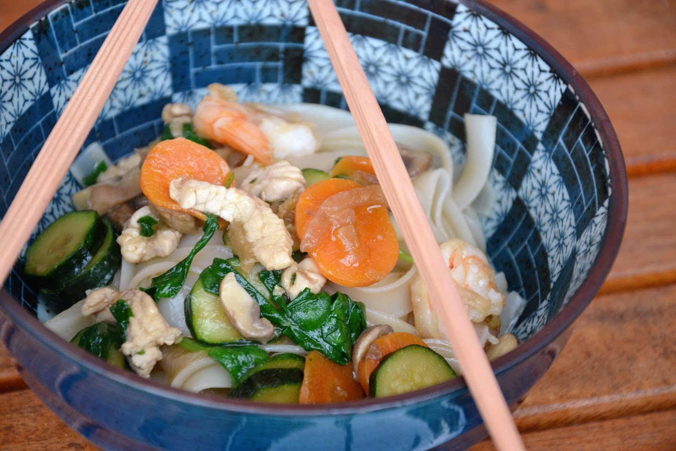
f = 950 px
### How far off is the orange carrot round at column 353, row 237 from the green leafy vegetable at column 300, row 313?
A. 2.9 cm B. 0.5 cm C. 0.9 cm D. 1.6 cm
A. 2.9 cm

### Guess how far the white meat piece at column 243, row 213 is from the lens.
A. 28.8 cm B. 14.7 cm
A. 28.8 cm

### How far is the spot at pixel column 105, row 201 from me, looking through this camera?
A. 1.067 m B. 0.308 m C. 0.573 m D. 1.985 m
B. 0.308 m

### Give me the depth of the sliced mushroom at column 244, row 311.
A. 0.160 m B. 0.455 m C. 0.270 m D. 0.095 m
C. 0.270 m

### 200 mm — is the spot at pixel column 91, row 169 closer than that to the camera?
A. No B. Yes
A. No

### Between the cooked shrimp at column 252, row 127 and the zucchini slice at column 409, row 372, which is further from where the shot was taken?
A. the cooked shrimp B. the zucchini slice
A. the cooked shrimp

